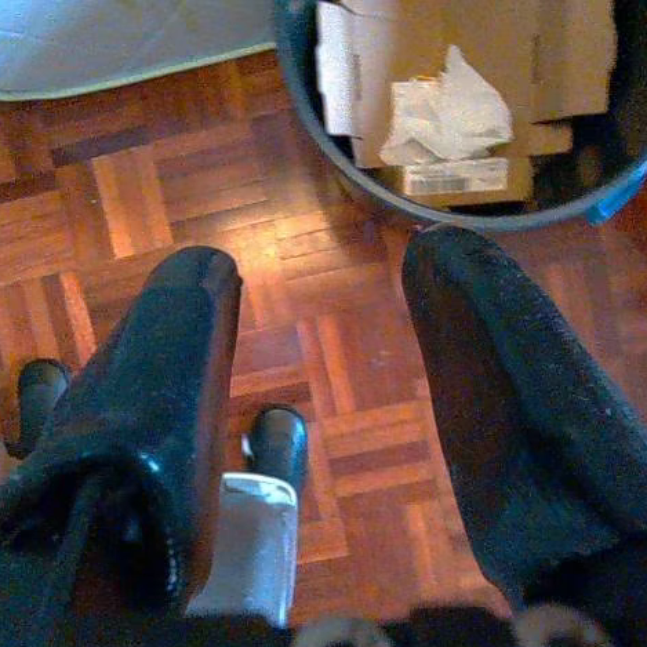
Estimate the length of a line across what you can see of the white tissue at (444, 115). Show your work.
Physical size ≈ 11.9 cm
Endpoints: (381, 157), (491, 86)
Size in the image = √((491 - 381)² + (157 - 86)²) = 131 px
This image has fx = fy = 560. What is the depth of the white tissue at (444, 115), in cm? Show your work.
Depth = focal length × physical size / size in the image = 560 × 11.9 / 131 = 50.9 cm
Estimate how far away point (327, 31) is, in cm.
48.7
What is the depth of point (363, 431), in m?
0.69
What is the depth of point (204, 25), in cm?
60.0
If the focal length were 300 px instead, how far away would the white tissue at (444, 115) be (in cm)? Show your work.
Depth = focal length × physical size / size in the image = 300 × 11.9 / 131 = 27.3 cm
